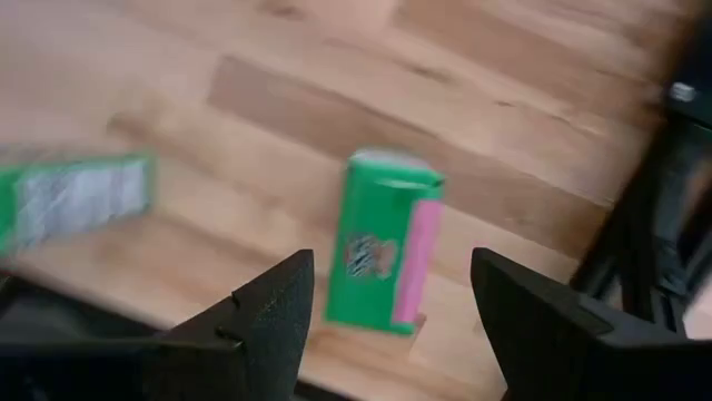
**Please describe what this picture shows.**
The picture is a blurry view past two dark gripper fingers toward a wooden surface, on which lie a green box with a pink strip and, at the left, another green and white item.

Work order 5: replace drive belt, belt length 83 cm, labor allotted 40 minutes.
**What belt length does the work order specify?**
The work order specifies a belt length of 83 cm.

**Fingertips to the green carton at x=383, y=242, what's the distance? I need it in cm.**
about 3.7 centimetres

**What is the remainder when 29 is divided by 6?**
The remainder is 5.

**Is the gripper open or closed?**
The gripper is open.

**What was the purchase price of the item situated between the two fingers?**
The photo cannot show that.

